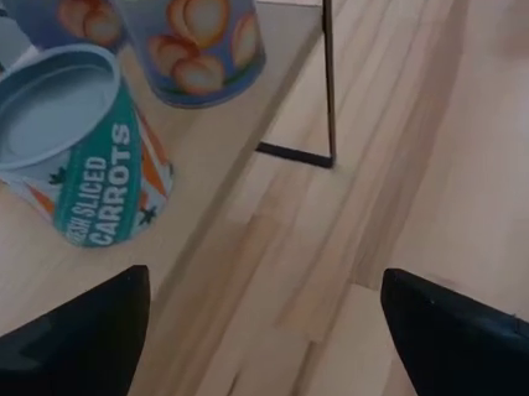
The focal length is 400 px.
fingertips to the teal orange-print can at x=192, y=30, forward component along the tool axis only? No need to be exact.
10 cm forward.

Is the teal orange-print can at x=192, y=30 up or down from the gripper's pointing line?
It's up in the gripper's frame.

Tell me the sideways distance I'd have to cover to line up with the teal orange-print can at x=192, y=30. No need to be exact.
Something like 3 cm left.

